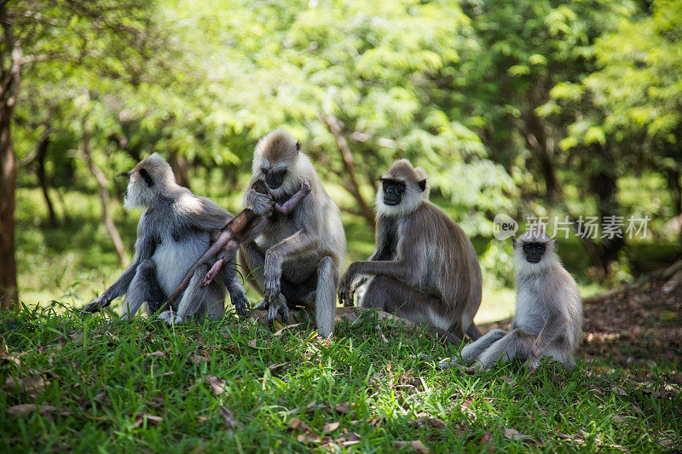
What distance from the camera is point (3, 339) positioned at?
3.23 m

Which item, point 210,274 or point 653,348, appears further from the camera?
point 653,348

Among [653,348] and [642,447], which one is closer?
[642,447]

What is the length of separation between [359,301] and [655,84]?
290 inches

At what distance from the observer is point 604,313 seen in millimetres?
7926

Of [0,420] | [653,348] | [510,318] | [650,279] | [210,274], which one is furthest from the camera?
[650,279]

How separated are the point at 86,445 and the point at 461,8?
12262 millimetres

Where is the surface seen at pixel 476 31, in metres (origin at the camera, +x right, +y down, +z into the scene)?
(3.03, -4.36, 12.33)

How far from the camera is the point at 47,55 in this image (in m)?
8.13

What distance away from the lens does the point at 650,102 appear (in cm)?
936

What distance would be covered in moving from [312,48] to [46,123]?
6560mm

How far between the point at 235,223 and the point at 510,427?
87.1 inches

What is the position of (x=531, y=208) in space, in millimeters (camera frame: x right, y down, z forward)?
(4396, -433, 12750)

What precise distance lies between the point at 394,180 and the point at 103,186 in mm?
11227

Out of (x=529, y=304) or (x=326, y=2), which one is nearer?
(x=529, y=304)

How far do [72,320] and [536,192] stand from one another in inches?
496

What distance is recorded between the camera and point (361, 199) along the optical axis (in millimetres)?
12445

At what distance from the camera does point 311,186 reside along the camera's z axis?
13.8ft

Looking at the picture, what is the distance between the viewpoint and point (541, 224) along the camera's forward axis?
457 cm

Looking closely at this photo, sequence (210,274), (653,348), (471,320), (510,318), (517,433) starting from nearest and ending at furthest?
1. (517,433)
2. (210,274)
3. (471,320)
4. (653,348)
5. (510,318)

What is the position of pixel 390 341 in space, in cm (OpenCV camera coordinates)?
(37, 86, 416)

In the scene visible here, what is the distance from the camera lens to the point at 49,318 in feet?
11.7

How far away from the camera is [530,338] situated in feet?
13.4
